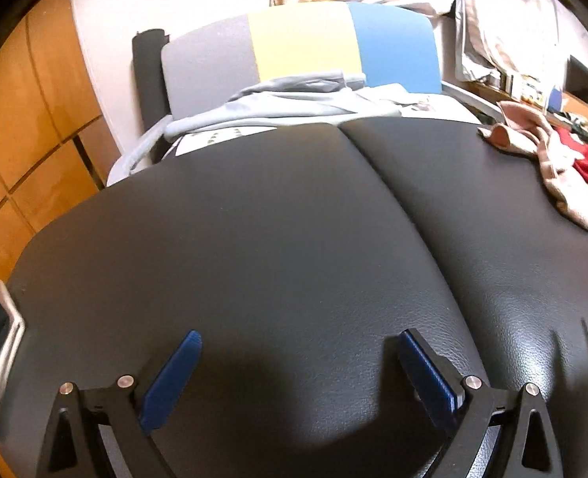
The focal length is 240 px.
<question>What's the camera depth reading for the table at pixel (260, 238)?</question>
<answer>~19.6 centimeters.</answer>
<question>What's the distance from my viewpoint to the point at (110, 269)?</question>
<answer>~20.2 centimeters.</answer>
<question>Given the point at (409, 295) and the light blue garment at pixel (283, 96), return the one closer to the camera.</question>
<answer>The point at (409, 295).</answer>
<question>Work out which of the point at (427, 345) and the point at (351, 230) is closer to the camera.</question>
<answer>The point at (427, 345).</answer>
